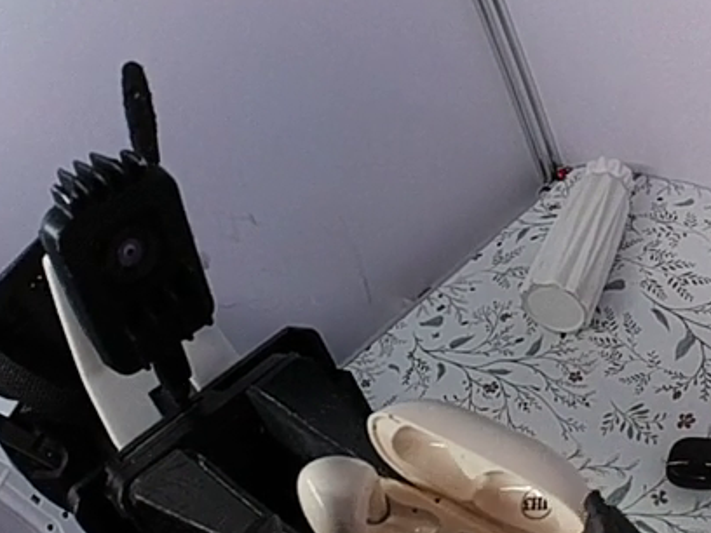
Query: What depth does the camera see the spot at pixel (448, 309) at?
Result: 0.738 meters
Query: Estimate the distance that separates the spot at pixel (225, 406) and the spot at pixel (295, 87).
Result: 0.589 meters
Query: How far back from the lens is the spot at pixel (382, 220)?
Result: 0.805 meters
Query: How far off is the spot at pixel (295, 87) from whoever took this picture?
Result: 0.696 meters
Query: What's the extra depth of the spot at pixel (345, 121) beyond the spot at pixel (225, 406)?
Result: 0.573 meters
